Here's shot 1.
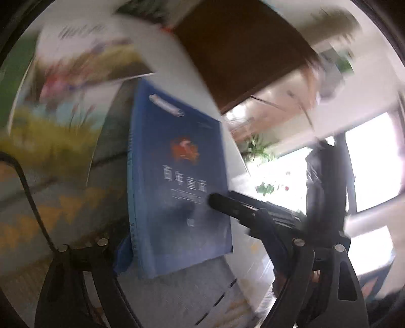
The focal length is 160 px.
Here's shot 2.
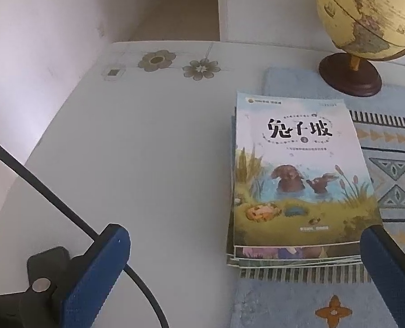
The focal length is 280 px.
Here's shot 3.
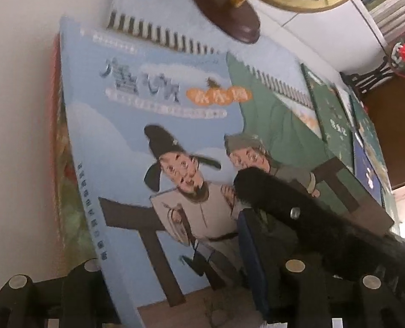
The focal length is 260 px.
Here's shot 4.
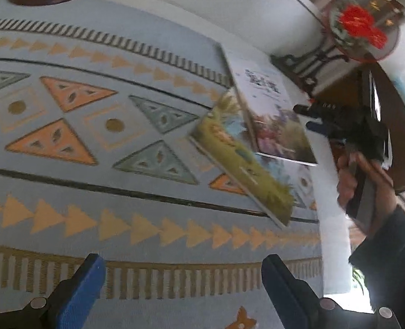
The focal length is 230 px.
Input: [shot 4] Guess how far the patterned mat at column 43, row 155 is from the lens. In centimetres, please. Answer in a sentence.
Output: The camera sees the patterned mat at column 43, row 155 at a depth of 15.2 cm.
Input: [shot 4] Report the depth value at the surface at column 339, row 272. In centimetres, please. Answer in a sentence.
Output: The distance between the lens and the surface at column 339, row 272 is 32.9 cm.
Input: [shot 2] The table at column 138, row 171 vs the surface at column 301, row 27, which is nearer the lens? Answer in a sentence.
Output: Comparing the table at column 138, row 171 and the surface at column 301, row 27, the smaller distance from the camera belongs to the table at column 138, row 171.
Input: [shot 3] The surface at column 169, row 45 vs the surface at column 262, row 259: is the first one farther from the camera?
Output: Yes
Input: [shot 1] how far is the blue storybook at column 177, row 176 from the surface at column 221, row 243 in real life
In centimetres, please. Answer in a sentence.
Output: In the real scene, the surface at column 221, row 243 and the blue storybook at column 177, row 176 are separated by 10.0 cm, point to point.
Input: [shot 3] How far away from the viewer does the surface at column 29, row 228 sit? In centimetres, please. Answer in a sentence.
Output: The surface at column 29, row 228 is at a depth of 12.1 cm.
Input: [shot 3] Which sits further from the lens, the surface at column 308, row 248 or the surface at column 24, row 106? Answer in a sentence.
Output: Comparing the surface at column 308, row 248 and the surface at column 24, row 106, the more distant object is the surface at column 24, row 106.
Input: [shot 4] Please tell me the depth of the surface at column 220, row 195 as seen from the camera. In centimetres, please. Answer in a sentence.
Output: The distance from the camera to the surface at column 220, row 195 is 23.7 cm.
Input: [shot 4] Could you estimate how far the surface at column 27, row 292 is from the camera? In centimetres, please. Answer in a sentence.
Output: The surface at column 27, row 292 is at a depth of 10.4 cm.
